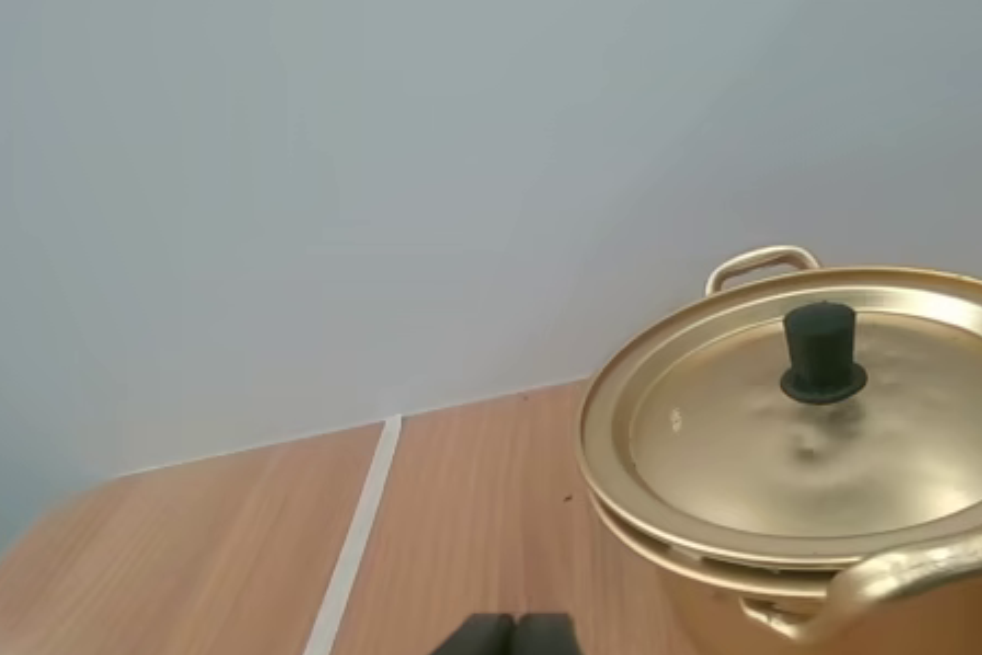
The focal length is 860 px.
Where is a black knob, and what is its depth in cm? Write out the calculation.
Position in the image: (825, 377)
Endpoints: (824, 303), (824, 404)
Size in pixels = 404 - 303 = 101 px
True size ≈ 3.2 cm
Depth = focal length · true size / size in pixels = 860 · 3.2 / 101 = 27.2 cm
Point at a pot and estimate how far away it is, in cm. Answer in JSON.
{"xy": [853, 456], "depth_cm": 24.7}
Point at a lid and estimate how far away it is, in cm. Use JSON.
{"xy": [774, 428], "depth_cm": 26.7}
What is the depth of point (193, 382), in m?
0.491
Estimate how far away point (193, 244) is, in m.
0.445
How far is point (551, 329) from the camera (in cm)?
48.4
